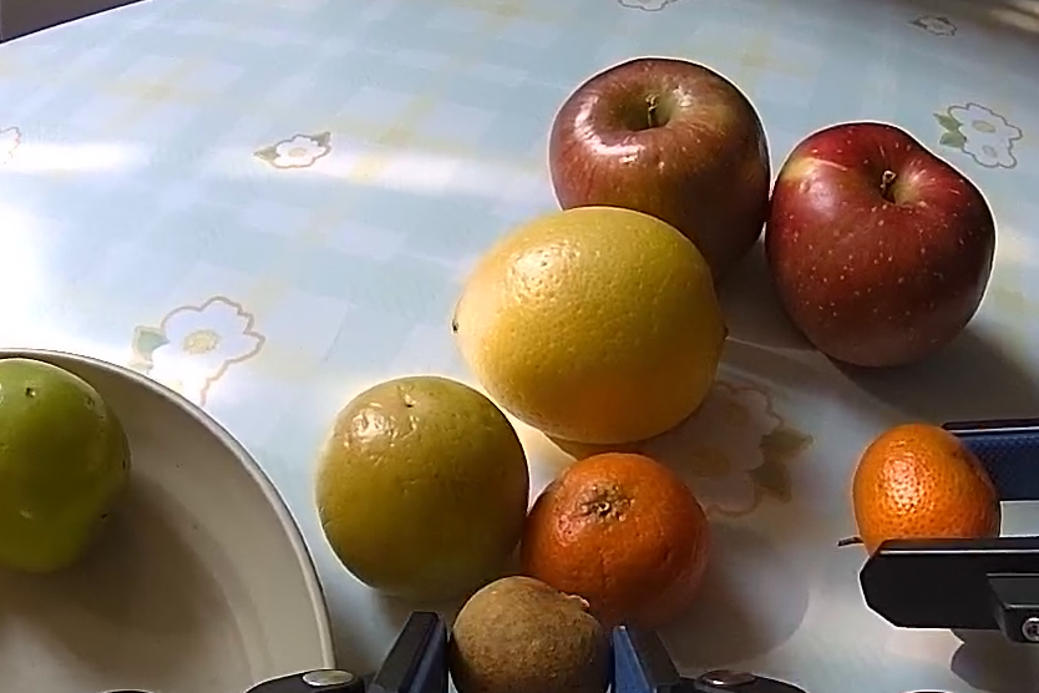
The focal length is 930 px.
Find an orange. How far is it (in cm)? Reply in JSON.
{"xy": [619, 531], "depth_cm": 18.3}
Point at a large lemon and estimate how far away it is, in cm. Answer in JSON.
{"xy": [592, 329], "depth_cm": 20.0}
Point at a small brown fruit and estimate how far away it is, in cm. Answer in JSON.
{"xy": [530, 654], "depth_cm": 14.4}
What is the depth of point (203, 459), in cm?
20.0
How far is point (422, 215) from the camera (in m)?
0.29
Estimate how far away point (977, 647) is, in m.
0.20
